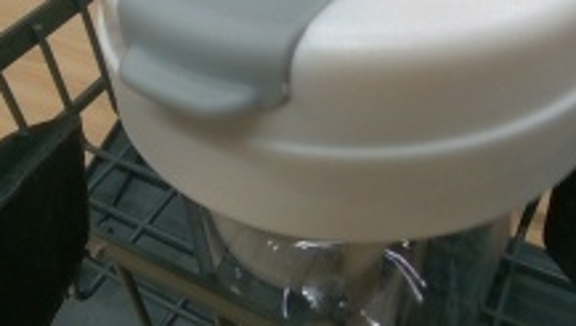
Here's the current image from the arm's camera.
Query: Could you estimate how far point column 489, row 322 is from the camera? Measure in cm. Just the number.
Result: 17.4
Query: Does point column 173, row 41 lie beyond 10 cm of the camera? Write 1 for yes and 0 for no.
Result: 0
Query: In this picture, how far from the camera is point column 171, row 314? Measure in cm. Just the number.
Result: 19.3
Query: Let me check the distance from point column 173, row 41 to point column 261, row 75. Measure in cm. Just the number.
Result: 1.2
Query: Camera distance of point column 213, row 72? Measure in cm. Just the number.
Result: 6.7
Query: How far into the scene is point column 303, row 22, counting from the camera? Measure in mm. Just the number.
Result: 64
